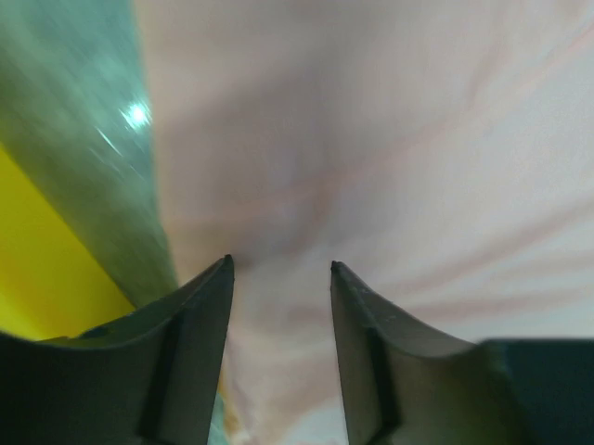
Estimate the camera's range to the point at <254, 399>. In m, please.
0.205 m, roughly.

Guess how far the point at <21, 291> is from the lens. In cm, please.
Around 10.6 cm.

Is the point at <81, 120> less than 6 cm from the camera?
No

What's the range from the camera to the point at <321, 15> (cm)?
Close to 13.1 cm.

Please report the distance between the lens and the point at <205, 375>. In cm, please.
About 10.6 cm.

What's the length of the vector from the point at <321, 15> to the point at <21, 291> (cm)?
Roughly 13.4 cm in a straight line.

